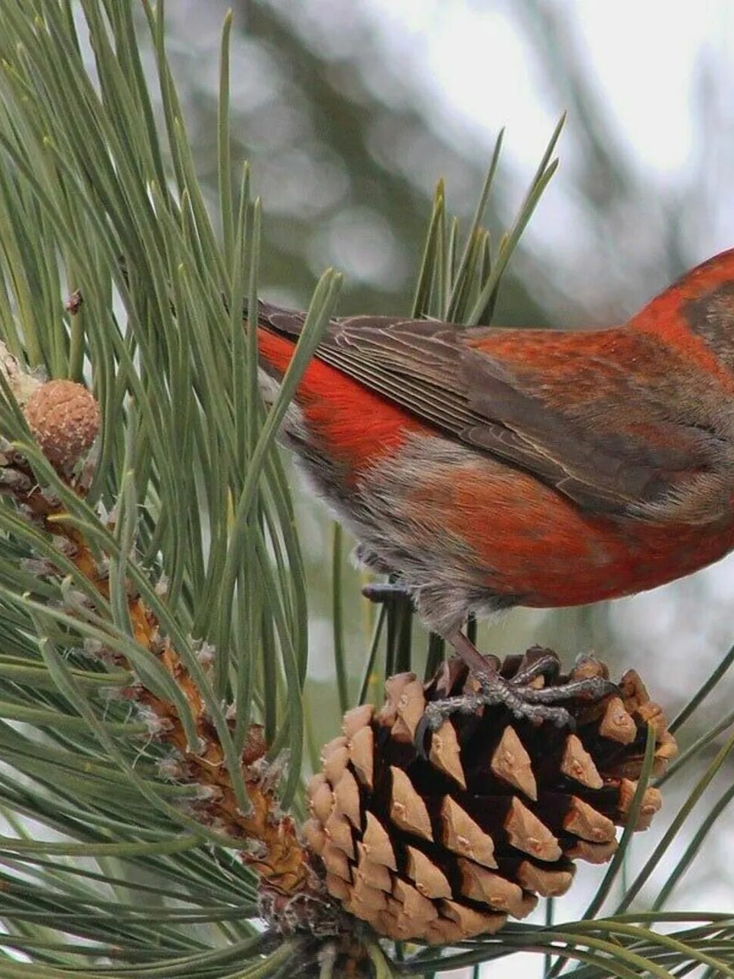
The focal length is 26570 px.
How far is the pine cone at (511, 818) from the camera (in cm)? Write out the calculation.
Opposite edges: (307, 799), (662, 799)
Physical size ≈ 6.2 cm
Apparent size = 662 - 307 = 355 px
Distance = focal length · physical size / apparent size = 26570 · 6.2 / 355 = 464.0 cm
